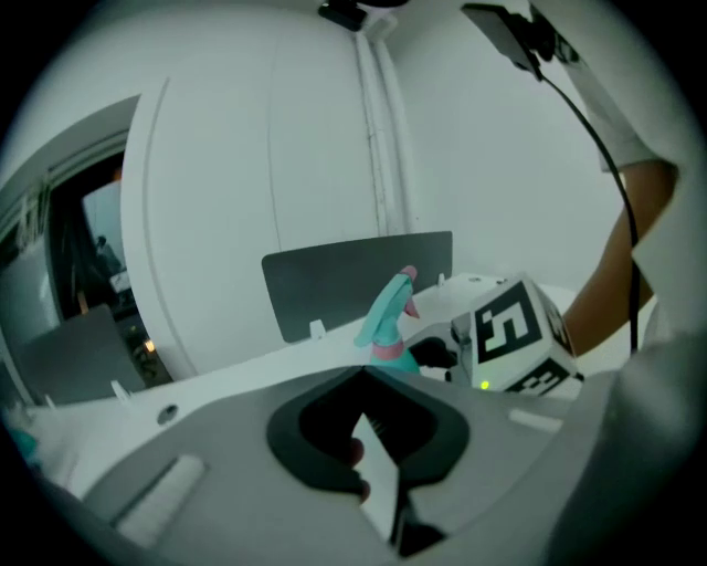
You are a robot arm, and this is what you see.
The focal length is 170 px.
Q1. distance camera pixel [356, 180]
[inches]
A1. Depth: 30.5 inches.

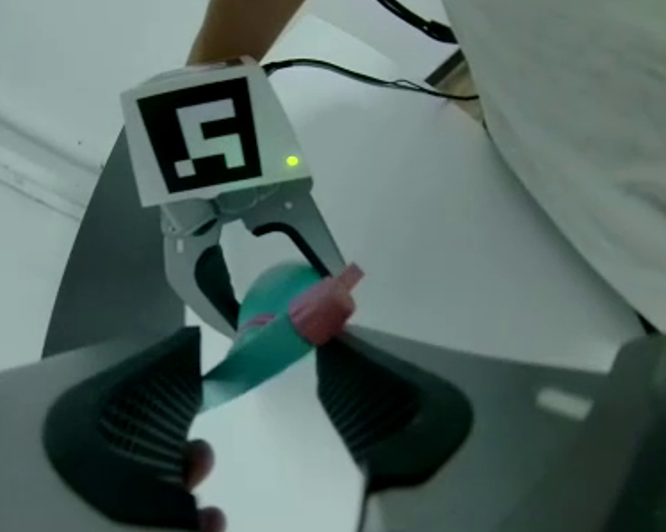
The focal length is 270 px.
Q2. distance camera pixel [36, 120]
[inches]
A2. Depth: 16.6 inches.

